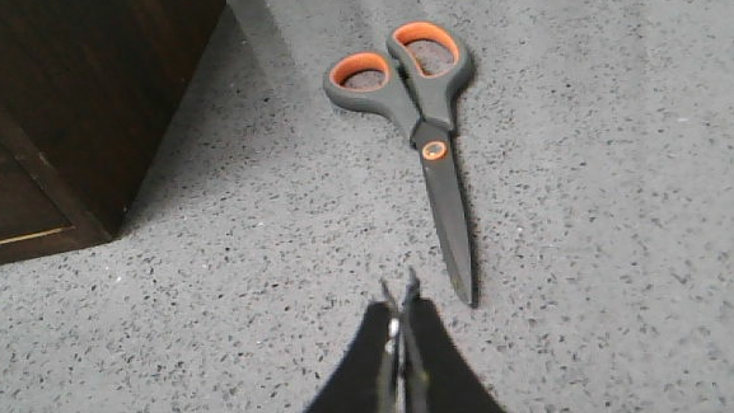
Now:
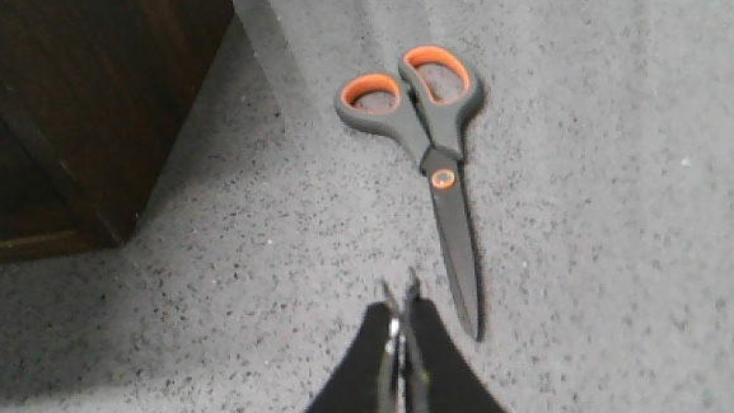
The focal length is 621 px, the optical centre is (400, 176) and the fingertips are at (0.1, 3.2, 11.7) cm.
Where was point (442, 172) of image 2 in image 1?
[433, 143]
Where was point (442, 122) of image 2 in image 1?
[431, 95]
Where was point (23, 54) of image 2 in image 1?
out of view
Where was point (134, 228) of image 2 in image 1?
[124, 219]
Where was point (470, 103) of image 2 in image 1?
[460, 75]
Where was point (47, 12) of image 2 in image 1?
[24, 3]
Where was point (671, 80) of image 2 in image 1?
[665, 41]
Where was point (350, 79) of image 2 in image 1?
[339, 59]
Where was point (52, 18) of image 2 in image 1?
[29, 9]
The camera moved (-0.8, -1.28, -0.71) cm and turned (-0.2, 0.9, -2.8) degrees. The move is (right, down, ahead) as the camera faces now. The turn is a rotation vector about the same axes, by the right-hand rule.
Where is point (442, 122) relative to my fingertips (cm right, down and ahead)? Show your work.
Match in image 1: (431, 95)
Lens distortion: small
With the camera's turn undone = (431, 95) rotated by (0.2, -0.9, 2.8) degrees = (425, 94)
Parallax in y = 94 - 122 = -28 px
Pixels from centre = 94 - 176 = -82 px
Depth = (focal length * move down - pixels from centre * move ahead) / parallax = (621 * (-1.28) - (-82) * (-0.71)) / (-28) = (-794.88 - 58.22) / (-28) = -853.1 / (-28) = 30.5 cm
Right of the camera = (x - centre x) * depth / focal length = (442 - 400) * 30.5 / 621 = 2.1 cm
Down from the camera = (y - centre y) * depth / focal length = (122 - 176) * 30.5 / 621 = -2.7 cm
From the fingertips = (right, down, depth) - fingertips = (2.1, -2.7, 30.5) - (0.1, 3.2, 11.7) = (2.0, -5.9, 18.8) cm
Between the fingers? no
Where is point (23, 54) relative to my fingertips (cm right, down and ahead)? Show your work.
Match in image 1: out of view, so can't triangulate
Depth by eye ~ 25.1 cm
Right of the camera = (x - centre x) * depth / focal length = (23 - 400) * 25.1 / 621 = -15.2 cm
Down from the camera = (y - centre y) * depth / focal length = (54 - 176) * 25.1 / 621 = -4.9 cm
From the fingertips = (right, down, depth) - fingertips = (-15.2, -4.9, 25.1) - (0.1, 3.2, 11.7) = (-15.3, -8.1, 13.4) cm
Between the fingers? no
